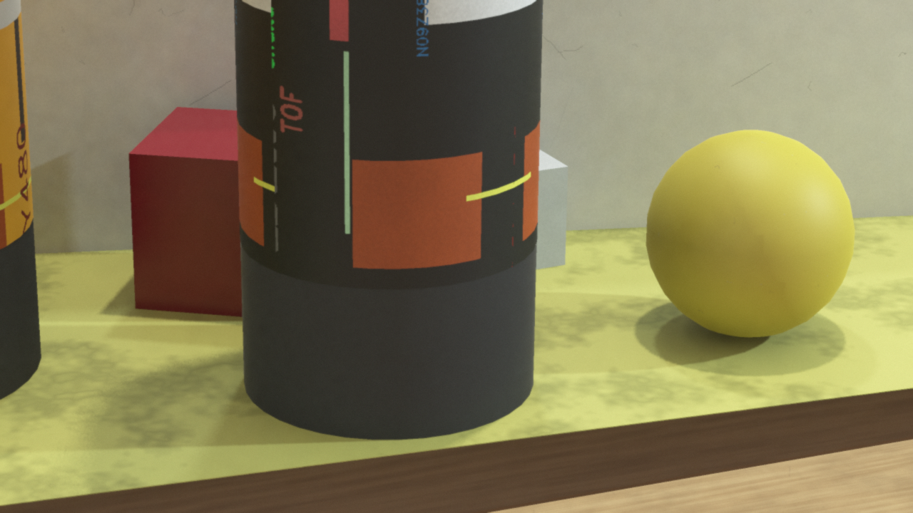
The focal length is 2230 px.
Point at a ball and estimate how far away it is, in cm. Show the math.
Position in the image: (750, 234)
Edges: (646, 233), (854, 233)
Apparent size = 854 - 646 = 208 px
True size ≈ 5.5 cm
Depth = focal length × true size / apparent size = 2230 × 5.5 / 208 = 59.0 cm
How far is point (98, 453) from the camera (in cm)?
54.2
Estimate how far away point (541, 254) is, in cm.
66.2
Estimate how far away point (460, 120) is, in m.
0.526
